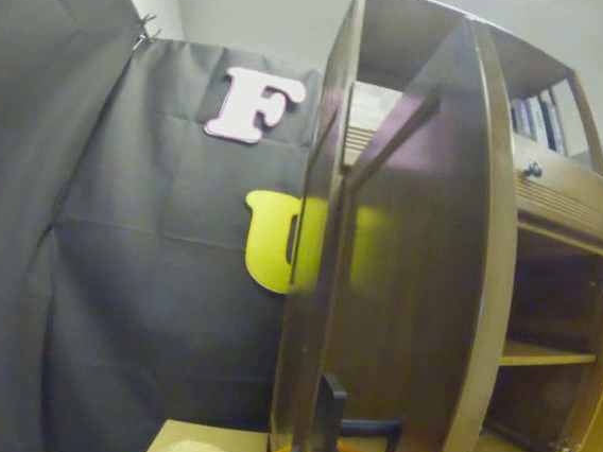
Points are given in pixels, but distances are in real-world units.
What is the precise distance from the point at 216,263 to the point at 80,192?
42.7 cm

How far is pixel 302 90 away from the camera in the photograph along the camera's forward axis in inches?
42.78

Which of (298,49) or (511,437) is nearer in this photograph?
(511,437)

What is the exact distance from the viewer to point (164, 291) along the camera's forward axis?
2.558ft

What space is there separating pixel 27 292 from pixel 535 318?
1165 mm

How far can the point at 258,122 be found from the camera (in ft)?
3.323

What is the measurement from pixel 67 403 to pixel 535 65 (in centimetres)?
157.4

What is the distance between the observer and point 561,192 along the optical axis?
0.452m

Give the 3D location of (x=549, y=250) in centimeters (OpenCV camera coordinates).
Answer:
(50.3, 3.6, 55.6)

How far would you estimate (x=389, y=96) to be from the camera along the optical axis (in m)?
0.440

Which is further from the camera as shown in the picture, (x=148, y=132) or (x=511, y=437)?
(x=148, y=132)

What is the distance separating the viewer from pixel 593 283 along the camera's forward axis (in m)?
0.490

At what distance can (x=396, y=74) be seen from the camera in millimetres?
875

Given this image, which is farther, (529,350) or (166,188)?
(166,188)

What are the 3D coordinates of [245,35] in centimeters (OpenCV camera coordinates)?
(-37.8, -151.2, 197.6)

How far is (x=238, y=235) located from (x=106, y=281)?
1.212 ft

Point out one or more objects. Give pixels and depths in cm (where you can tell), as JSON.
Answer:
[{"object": "thin dark handle", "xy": [329, 422]}, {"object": "shoe cabinet", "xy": [563, 208], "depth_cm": 44.6}]

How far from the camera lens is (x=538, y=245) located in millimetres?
538
